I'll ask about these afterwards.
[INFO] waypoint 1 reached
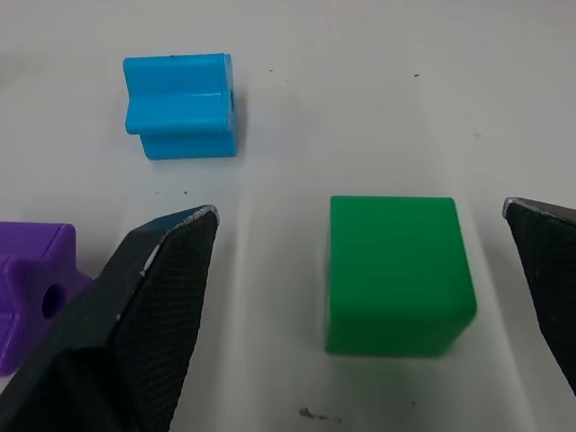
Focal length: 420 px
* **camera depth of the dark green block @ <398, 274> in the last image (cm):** 8.5
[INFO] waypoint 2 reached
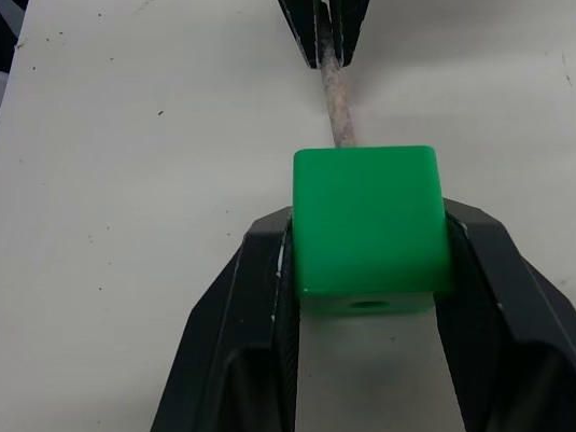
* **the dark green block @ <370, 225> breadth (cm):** 2.7
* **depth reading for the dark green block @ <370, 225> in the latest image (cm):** 7.5
